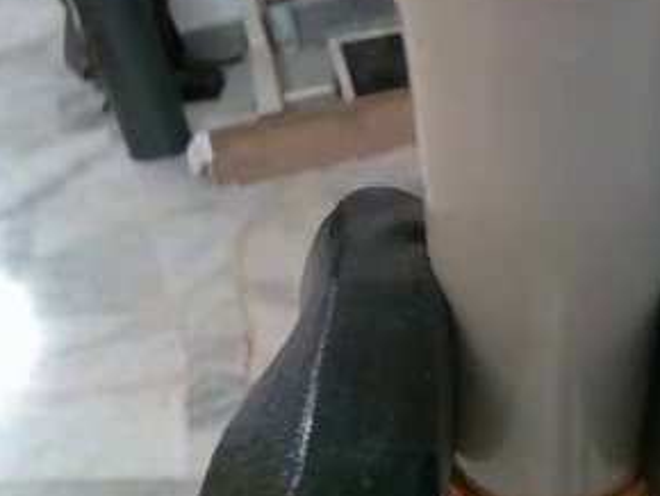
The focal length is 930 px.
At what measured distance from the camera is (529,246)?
0.07m

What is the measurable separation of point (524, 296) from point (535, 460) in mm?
21

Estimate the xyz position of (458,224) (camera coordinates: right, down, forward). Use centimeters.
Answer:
(1.0, -0.2, 7.2)

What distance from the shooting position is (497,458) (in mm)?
88

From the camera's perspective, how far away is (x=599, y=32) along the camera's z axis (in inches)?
2.27

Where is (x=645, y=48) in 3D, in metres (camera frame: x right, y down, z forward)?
(0.021, -0.013, 0.059)

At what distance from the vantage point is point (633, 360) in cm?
7.9

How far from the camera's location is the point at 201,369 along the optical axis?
1350mm

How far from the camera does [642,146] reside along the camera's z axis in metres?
0.06

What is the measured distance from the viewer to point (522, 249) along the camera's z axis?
0.227 feet

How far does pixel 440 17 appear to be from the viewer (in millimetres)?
61

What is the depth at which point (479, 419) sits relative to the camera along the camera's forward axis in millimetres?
86

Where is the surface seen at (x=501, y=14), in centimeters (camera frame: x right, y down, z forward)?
(1.1, -1.5, 5.8)
